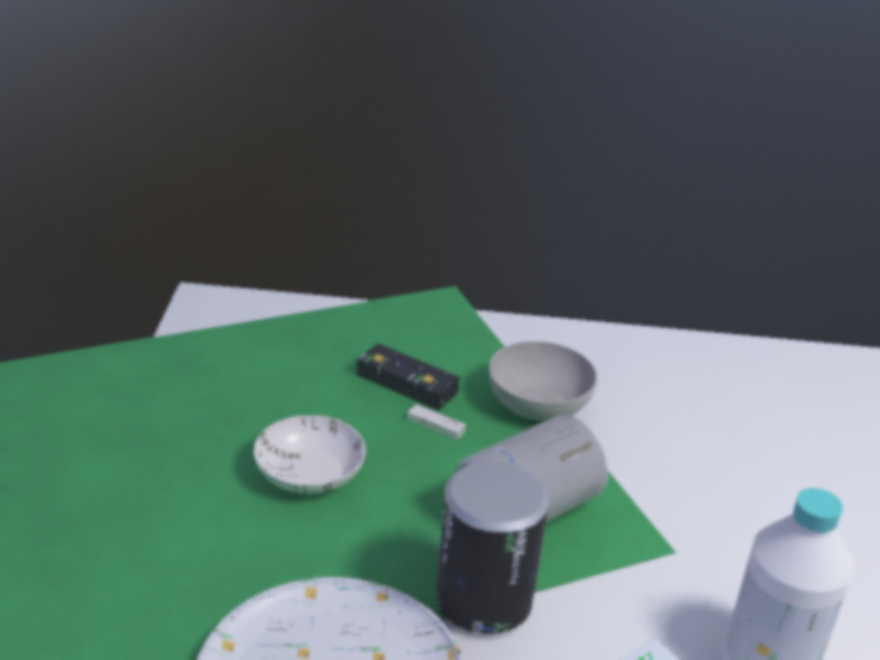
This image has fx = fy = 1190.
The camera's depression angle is 33 degrees.
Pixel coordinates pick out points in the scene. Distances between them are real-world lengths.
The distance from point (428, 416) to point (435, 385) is 3.5 cm.
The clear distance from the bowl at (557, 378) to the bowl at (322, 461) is 13.8 cm.
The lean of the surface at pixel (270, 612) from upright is 69 degrees.
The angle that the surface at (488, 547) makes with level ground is 90 degrees.
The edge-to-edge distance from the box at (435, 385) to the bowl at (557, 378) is 2.9 cm.
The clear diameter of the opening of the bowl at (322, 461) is 9.0 cm.
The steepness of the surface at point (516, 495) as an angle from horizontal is 0 degrees.
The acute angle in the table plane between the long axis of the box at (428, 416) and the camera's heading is 63 degrees.
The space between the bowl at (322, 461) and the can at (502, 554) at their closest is 11.7 cm.
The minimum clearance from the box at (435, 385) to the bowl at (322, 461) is 9.4 cm.
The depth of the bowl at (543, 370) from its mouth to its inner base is 3.6 cm.
